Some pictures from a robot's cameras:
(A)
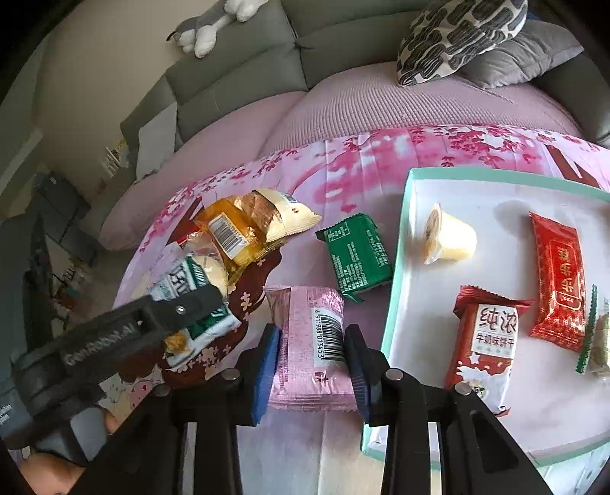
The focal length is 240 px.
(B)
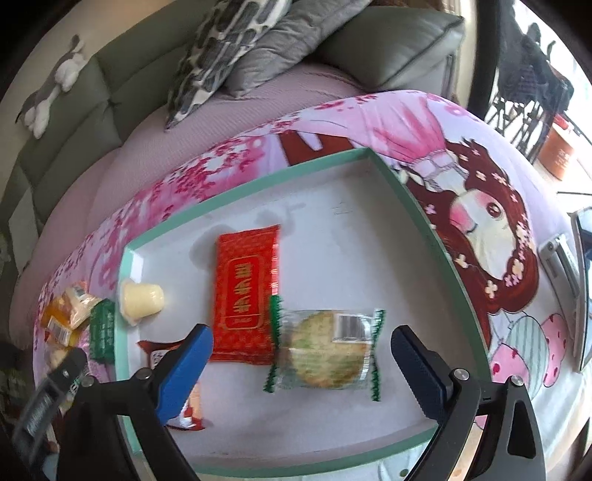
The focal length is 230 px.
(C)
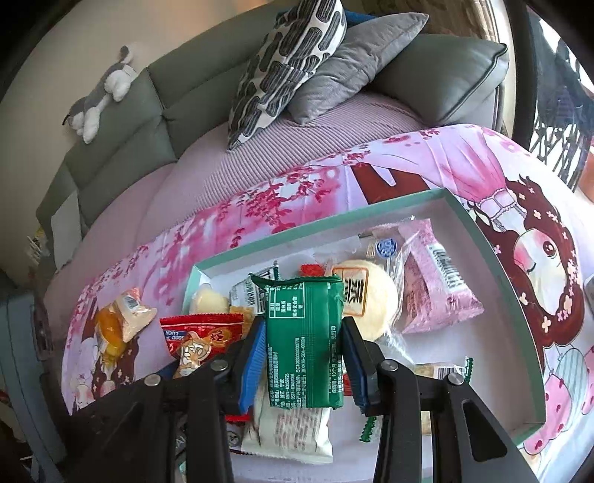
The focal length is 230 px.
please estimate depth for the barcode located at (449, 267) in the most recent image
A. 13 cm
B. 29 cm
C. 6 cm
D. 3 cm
A. 13 cm
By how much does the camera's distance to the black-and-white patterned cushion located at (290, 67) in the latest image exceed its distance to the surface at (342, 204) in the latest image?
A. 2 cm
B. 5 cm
B. 5 cm
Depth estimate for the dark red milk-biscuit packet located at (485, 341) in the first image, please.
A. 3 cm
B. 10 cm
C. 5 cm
B. 10 cm
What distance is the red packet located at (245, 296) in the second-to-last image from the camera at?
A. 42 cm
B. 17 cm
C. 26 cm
B. 17 cm
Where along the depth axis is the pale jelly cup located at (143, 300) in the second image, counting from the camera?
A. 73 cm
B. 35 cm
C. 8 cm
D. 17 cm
D. 17 cm
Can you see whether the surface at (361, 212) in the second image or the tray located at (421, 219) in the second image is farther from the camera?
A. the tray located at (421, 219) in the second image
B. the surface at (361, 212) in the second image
B. the surface at (361, 212) in the second image
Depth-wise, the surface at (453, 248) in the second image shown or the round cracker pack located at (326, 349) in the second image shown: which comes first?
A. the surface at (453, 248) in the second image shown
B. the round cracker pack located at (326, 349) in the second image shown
B. the round cracker pack located at (326, 349) in the second image shown
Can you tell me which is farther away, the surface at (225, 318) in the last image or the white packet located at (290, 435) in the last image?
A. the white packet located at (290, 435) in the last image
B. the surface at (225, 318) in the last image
B. the surface at (225, 318) in the last image
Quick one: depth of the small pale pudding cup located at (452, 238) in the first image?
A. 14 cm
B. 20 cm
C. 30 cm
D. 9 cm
A. 14 cm
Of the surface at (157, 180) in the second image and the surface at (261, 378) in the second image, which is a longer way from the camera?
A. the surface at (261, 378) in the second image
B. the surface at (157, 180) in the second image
B. the surface at (157, 180) in the second image
